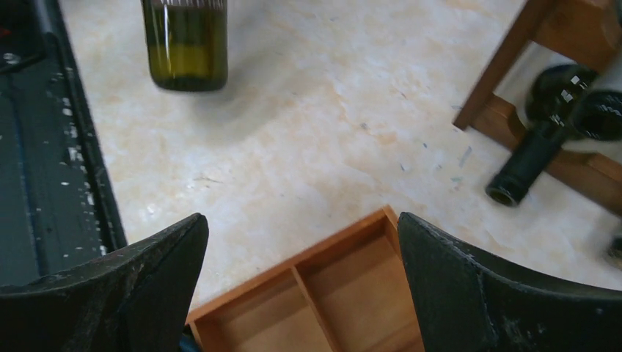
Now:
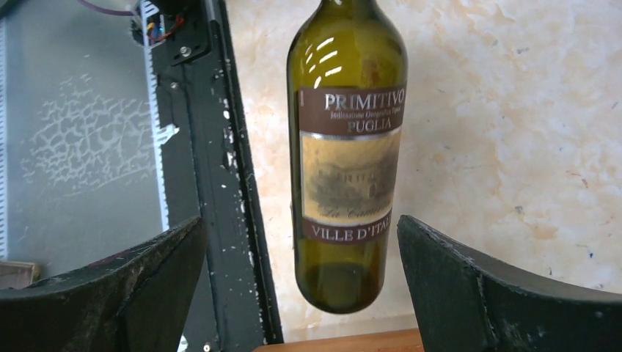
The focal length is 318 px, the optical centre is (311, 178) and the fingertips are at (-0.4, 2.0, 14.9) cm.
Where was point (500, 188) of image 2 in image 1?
[345, 114]
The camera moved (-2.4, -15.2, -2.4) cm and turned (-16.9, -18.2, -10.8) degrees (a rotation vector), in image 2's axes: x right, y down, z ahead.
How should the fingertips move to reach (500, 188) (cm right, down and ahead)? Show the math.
Match in image 1: (345, 114)
Lens distortion: small
With the camera's turn undone = (345, 114) rotated by (16.9, 18.2, 10.8) degrees = (491, 14)
Shift in y = 14 - 188 = -174 px
Pixels from centre = 14 - 178 = -164 px
Depth = (focal length * move down - pixels from centre * move ahead) / shift = (318 * (-15.2) - (-164) * (-2.4)) / (-174) = (-4833.6 - 393.6) / (-174) = -5227.2 / (-174) = 30.0 cm
Right of the camera ~ 18.0 cm
Down from the camera ~ 1.0 cm
From the fingertips = (right, down, depth) - fingertips = (18.0, 1.0, 30.0) - (-0.4, 2.0, 14.9) = (18.4, -1.0, 15.1) cm
Would closing now pinch that exact spot? no
